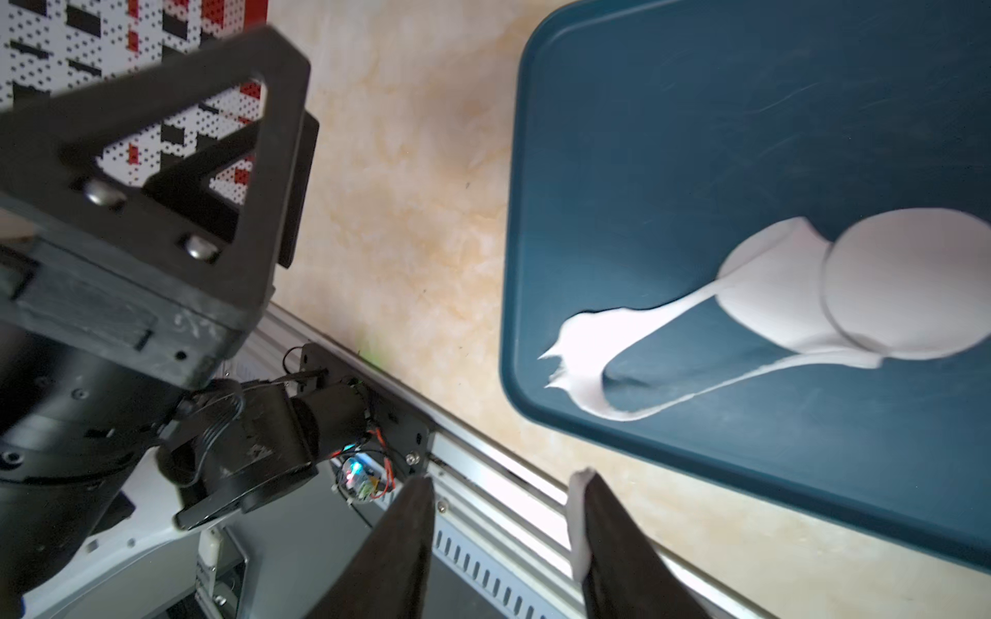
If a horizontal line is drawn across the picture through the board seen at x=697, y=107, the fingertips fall below it.
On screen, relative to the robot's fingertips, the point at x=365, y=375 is higher.
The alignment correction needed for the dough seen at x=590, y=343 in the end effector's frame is 0.062 m to the right and 0.043 m down.
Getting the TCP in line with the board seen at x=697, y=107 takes 0.115 m to the right and 0.093 m up.
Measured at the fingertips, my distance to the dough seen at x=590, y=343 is 0.162 m.
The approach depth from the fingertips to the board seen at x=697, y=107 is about 0.169 m.
